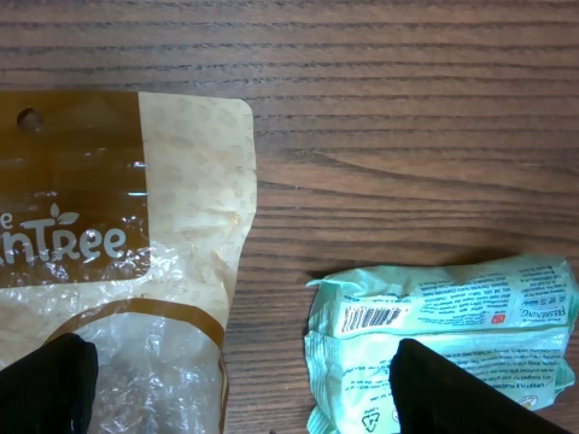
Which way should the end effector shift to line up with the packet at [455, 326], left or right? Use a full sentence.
To grasp the packet at [455, 326], the jaws have to slide right.
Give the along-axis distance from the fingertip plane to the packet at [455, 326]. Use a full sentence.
Measured along the approach axis, the fingertips are short of the packet at [455, 326] by 0.059 m.
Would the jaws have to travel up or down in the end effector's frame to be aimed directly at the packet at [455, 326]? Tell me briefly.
The gripper should go down.
